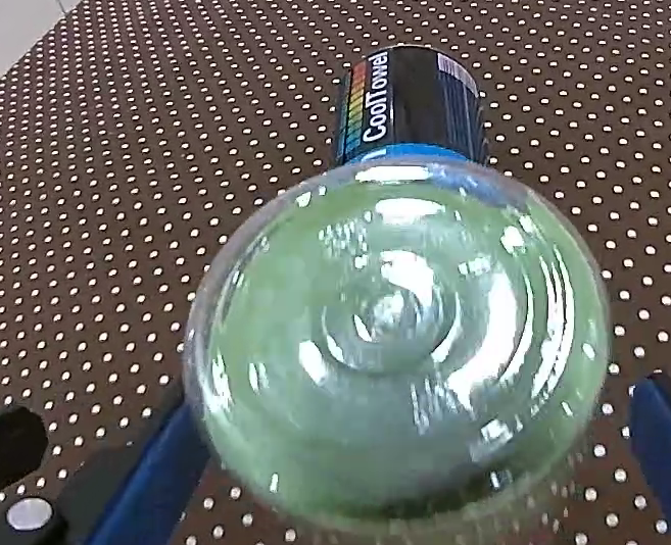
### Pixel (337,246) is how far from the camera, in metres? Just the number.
0.099

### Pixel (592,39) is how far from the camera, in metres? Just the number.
0.327

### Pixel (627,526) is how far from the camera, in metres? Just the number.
0.179

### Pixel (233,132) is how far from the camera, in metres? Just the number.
0.345

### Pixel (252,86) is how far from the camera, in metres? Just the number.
0.369

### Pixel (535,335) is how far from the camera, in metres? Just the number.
0.085

